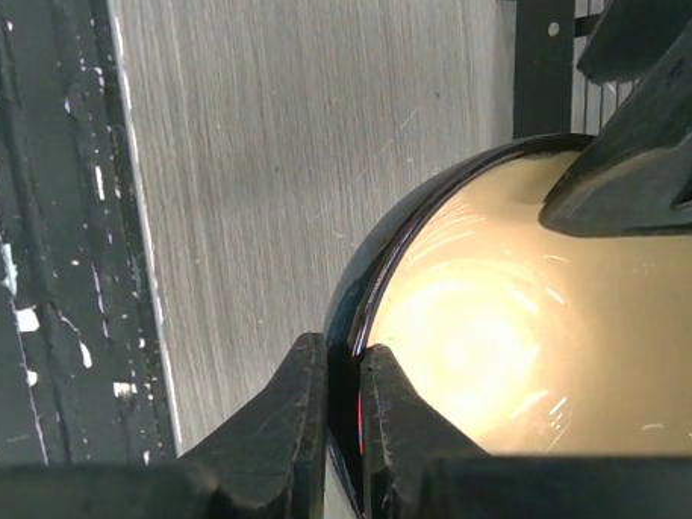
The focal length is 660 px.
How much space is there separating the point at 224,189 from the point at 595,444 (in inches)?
9.73

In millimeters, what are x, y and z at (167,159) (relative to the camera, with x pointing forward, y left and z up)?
(355, 96, 54)

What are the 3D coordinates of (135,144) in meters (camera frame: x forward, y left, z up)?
(0.346, 0.110, 0.060)

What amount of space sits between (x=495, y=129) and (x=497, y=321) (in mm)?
289

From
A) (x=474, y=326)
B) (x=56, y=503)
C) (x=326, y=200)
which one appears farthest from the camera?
(x=326, y=200)

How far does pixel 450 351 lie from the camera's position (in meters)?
0.204

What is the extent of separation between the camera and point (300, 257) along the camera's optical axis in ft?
1.315

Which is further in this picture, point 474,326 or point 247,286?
point 247,286

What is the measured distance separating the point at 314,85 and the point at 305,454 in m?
0.337

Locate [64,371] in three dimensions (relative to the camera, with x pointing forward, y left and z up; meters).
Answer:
(0.338, 0.145, -0.058)

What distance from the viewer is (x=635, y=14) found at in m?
0.176

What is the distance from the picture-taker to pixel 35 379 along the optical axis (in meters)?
0.331

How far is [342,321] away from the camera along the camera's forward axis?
0.141 meters

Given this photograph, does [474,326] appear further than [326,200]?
No

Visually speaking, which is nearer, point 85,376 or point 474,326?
point 474,326

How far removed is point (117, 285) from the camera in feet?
1.140

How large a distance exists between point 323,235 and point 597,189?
0.266m

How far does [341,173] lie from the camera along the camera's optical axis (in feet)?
1.339

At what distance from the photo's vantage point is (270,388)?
0.348 ft

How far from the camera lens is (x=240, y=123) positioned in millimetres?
373

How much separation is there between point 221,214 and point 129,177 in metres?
0.054

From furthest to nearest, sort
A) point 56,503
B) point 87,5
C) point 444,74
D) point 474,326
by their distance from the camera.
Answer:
point 444,74, point 87,5, point 474,326, point 56,503

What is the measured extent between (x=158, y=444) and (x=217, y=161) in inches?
6.40
